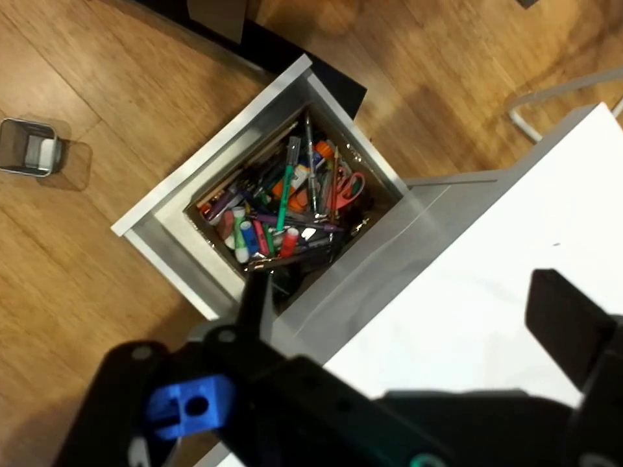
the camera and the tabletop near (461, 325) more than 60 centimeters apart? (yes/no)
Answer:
no
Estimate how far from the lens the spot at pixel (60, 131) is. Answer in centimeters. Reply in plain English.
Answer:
The z-distance from the camera to the spot at pixel (60, 131) is 101.2 centimeters.
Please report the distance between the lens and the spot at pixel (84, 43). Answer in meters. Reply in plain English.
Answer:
The distance between the lens and the spot at pixel (84, 43) is 1.011 meters.
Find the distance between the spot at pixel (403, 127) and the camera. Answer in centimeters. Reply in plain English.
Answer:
From the lens, the spot at pixel (403, 127) is about 113.9 centimeters away.
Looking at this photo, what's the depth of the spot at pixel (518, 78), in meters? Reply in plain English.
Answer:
The distance between the lens and the spot at pixel (518, 78) is 1.189 meters.
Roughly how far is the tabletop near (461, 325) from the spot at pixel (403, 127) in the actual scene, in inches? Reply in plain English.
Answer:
The straight-line distance between the tabletop near (461, 325) and the spot at pixel (403, 127) is 32.6 inches.
